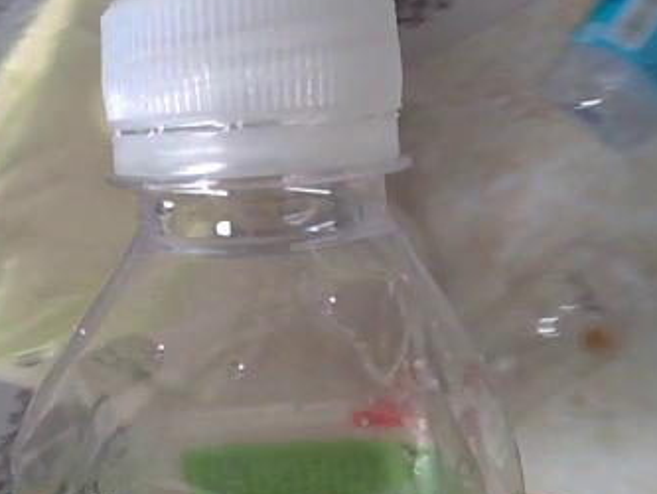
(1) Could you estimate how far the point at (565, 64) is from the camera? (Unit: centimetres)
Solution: 45.4
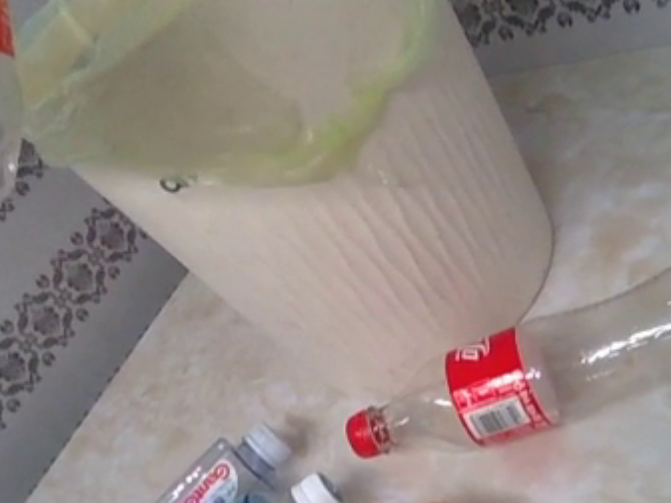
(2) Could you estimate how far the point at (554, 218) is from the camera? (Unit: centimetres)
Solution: 58.8
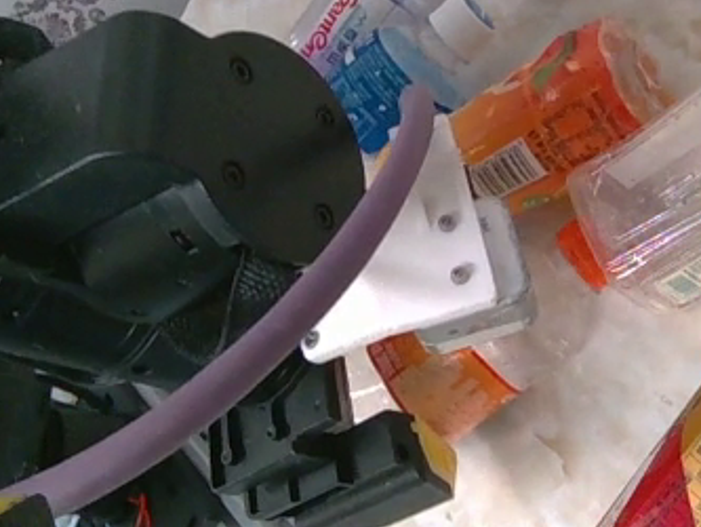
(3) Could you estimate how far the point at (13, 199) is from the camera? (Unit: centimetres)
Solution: 17.9
